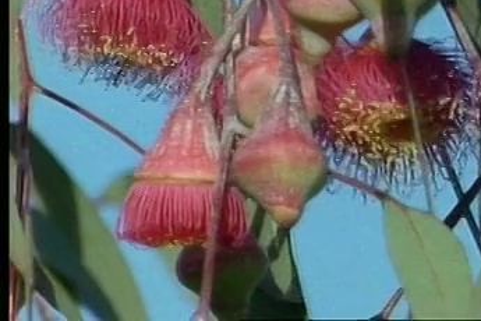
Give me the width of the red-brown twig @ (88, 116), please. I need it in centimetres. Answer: Around 0.2cm.
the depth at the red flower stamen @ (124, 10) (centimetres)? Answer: Around 57.8cm.
